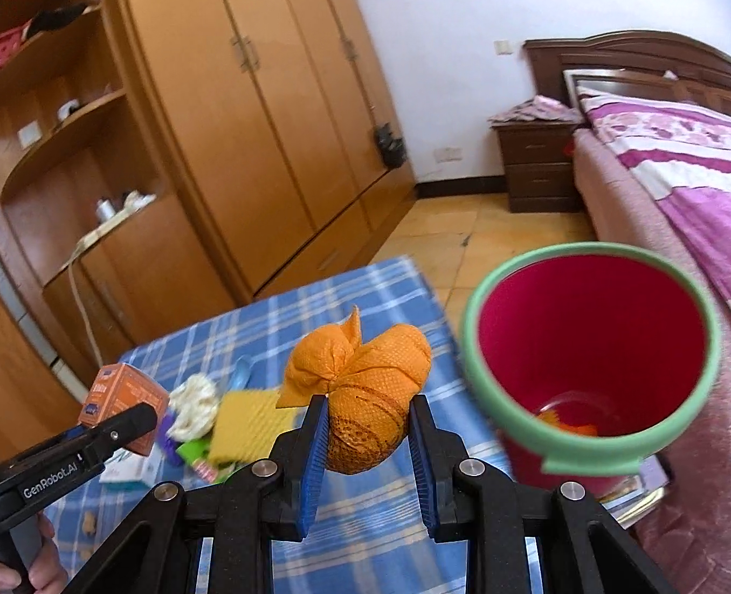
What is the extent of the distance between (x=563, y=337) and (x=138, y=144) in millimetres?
1108

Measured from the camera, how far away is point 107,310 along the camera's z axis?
0.748 meters

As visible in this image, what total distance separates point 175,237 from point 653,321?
1052mm

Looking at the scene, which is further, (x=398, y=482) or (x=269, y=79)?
(x=269, y=79)

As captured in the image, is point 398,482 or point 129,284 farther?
point 129,284

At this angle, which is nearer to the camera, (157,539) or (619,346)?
(157,539)

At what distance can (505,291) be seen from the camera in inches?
12.85

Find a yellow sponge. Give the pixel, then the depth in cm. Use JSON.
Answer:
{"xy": [245, 419], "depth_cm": 27.2}

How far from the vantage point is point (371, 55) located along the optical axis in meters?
1.632

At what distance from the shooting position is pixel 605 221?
35.32 inches

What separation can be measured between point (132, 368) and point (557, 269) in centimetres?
40.2

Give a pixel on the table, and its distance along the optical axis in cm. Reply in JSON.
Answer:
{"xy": [282, 327], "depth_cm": 42.3}

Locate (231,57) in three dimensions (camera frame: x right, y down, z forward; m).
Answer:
(-0.446, -0.807, 0.834)

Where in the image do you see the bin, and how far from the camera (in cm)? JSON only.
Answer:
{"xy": [595, 451], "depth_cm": 16.3}

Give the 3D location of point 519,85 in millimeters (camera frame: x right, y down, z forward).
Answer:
(890, -1266, 1522)

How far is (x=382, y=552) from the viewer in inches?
6.62

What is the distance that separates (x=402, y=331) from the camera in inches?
5.12

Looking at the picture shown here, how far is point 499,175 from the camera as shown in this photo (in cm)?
194.4

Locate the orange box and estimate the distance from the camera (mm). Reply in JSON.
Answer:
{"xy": [126, 398], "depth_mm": 159}

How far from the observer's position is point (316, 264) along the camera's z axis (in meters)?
1.293

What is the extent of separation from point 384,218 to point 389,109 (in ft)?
2.400
